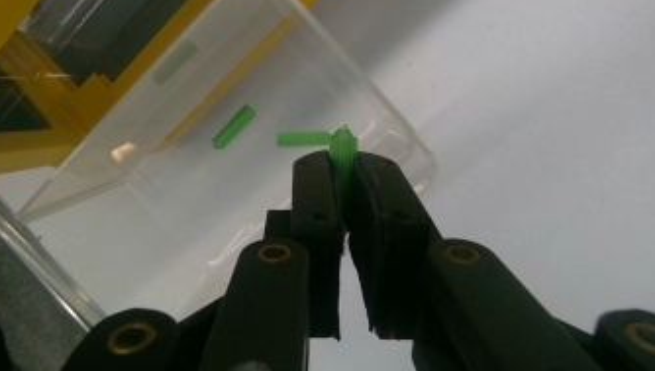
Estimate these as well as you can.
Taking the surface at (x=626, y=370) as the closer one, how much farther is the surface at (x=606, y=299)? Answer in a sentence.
From the camera, the surface at (x=606, y=299) is more distant than the surface at (x=626, y=370) by 10.4 inches.
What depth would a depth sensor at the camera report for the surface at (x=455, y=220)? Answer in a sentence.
The estimated depth of the surface at (x=455, y=220) from the camera is 12.6 inches.
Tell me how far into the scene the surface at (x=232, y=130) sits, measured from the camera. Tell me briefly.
The depth of the surface at (x=232, y=130) is 12.4 inches.
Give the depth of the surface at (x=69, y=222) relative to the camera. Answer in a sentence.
Measured from the camera, the surface at (x=69, y=222) is 13.7 inches away.
